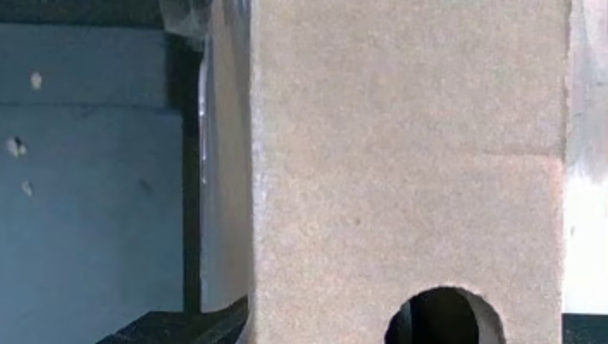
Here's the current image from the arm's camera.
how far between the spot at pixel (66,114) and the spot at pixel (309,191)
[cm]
31.7 centimeters.

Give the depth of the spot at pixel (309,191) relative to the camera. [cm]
11.0 centimeters.

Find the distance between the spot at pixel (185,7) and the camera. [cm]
35.1 centimeters.

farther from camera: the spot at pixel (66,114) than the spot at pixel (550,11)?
Yes.

